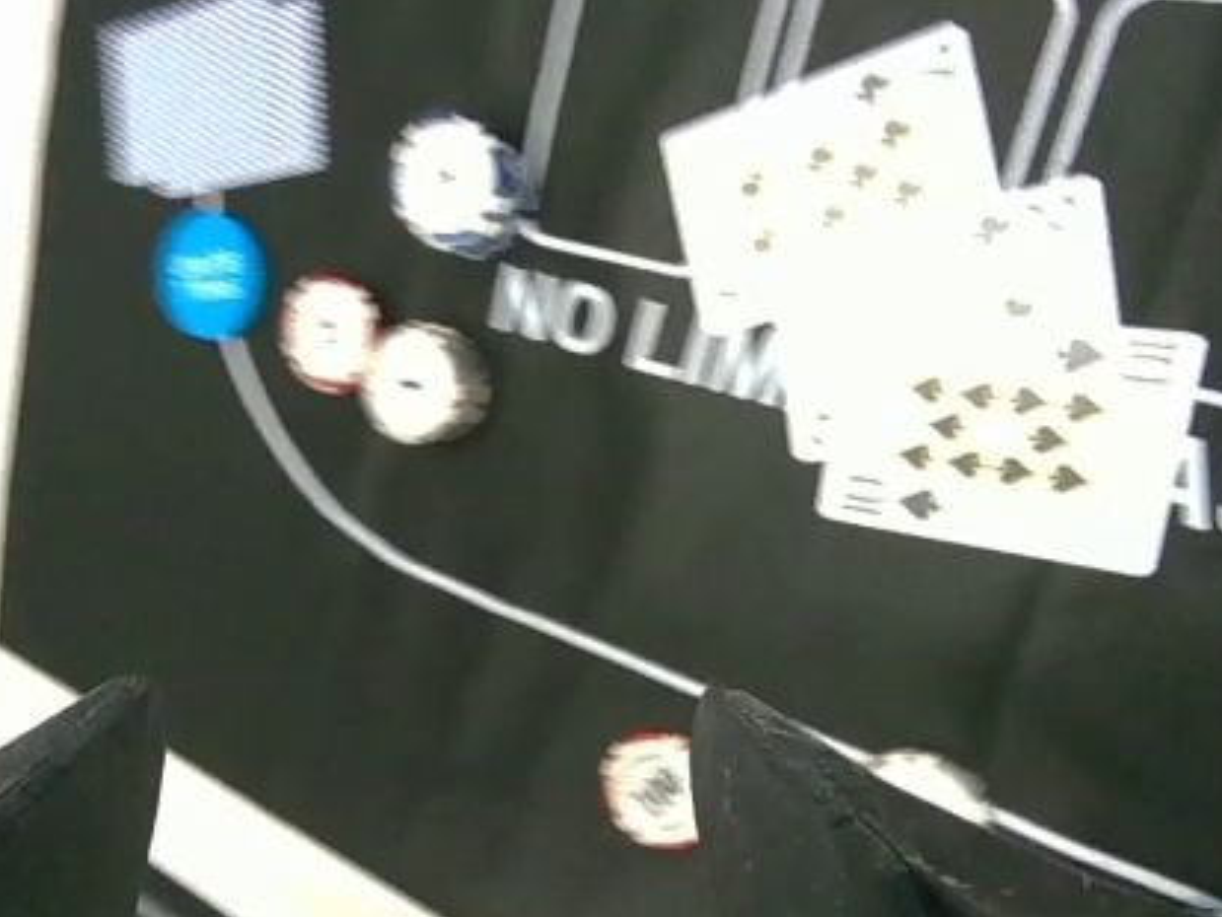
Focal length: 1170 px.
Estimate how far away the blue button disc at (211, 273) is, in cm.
45.9
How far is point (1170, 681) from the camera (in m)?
0.301
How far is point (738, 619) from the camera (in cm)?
36.6
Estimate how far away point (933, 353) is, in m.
0.323
